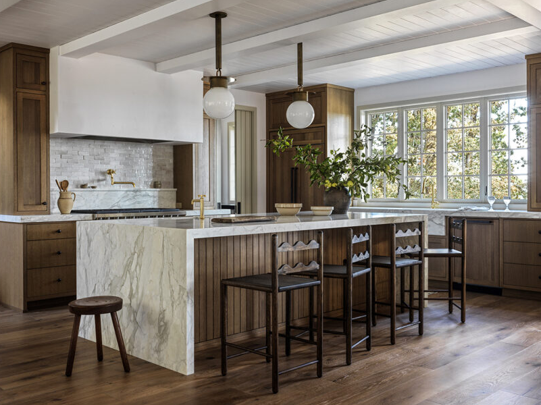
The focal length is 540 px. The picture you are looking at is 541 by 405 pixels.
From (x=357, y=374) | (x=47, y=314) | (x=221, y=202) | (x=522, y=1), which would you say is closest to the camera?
(x=357, y=374)

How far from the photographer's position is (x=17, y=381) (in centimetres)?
317

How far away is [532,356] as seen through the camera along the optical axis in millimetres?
3666

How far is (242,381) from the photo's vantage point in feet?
10.4

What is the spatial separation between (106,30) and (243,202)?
3.72 metres

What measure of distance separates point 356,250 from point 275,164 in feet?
11.4

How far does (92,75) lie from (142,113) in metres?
0.69

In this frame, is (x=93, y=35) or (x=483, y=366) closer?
(x=483, y=366)

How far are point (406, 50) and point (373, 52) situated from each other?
375mm

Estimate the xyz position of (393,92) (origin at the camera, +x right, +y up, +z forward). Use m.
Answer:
(1.69, 1.51, 7.46)

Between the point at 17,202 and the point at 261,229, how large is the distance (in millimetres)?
3144

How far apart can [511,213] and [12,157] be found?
522 cm

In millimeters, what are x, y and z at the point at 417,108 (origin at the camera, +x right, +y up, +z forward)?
(1994, 1276, 7330)

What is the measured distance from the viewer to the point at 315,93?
295 inches

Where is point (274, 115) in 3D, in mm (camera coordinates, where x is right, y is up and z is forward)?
(60, 1284, 8009)

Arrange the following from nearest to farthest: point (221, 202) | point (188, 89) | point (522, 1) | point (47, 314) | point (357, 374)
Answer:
point (357, 374) < point (522, 1) < point (47, 314) < point (188, 89) < point (221, 202)

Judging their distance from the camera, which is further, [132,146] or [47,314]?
[132,146]

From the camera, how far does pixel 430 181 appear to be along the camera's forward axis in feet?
23.8

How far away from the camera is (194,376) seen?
325 centimetres

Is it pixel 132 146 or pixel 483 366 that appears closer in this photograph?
pixel 483 366

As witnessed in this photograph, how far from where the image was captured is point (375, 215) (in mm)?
4684

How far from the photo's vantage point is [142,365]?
3454 millimetres

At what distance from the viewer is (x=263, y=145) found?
26.2 ft
